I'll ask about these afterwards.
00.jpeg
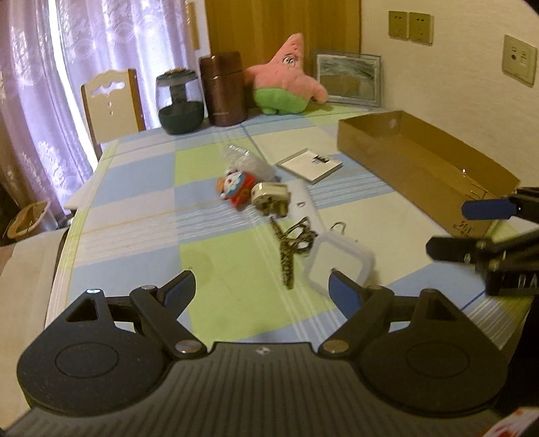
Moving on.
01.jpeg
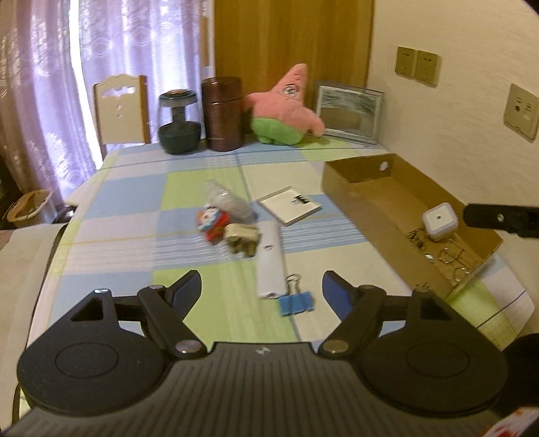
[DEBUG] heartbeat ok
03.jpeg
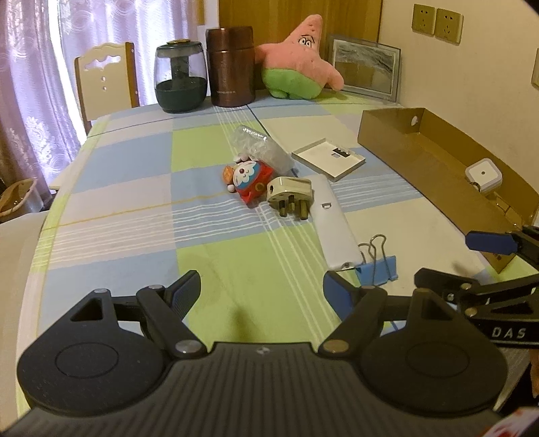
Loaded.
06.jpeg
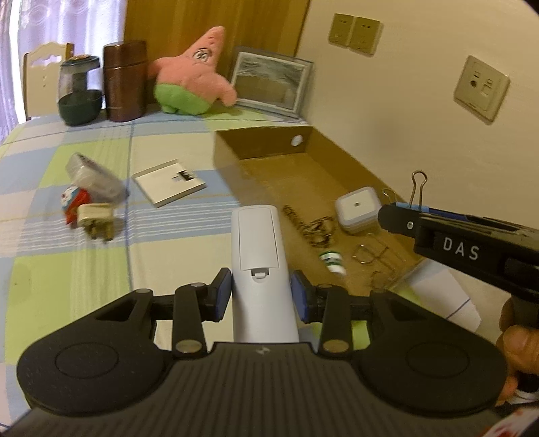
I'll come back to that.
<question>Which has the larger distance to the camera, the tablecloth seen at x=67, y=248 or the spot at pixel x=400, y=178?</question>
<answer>The spot at pixel x=400, y=178</answer>
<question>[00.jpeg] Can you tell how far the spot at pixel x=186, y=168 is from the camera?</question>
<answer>46.2 cm</answer>
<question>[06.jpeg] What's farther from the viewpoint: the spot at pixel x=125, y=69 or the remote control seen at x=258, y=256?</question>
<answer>The spot at pixel x=125, y=69</answer>
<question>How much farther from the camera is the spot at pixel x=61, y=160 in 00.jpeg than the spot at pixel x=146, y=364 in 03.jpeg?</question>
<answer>119.7 cm</answer>
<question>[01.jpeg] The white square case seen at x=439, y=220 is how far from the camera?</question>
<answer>37.1 cm</answer>
